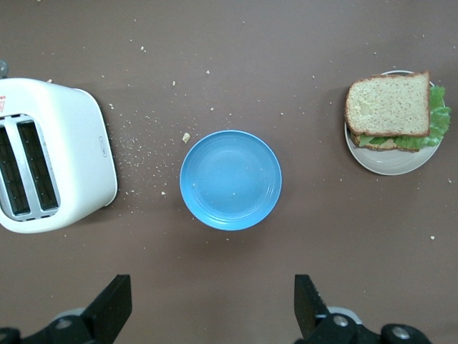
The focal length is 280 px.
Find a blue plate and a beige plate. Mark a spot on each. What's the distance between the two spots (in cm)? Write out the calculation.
Blue plate: at (230, 180), depth ≈ 55.8 cm
Beige plate: at (390, 163), depth ≈ 55.8 cm
Offset in the image plane ≈ 32.5 cm
Depth offset = 55.8 - 55.8 = 0.0 cm
Total distance = sqrt(offset in the image plane^2 + depth offset^2) = sqrt(32.5^2 + 0.0^2) = 32.5 cm
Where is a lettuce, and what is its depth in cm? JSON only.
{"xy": [437, 122], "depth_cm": 51.7}
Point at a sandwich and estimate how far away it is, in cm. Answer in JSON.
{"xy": [388, 104], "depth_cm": 49.5}
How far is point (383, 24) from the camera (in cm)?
52.6
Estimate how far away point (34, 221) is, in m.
0.397
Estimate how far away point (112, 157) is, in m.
0.550
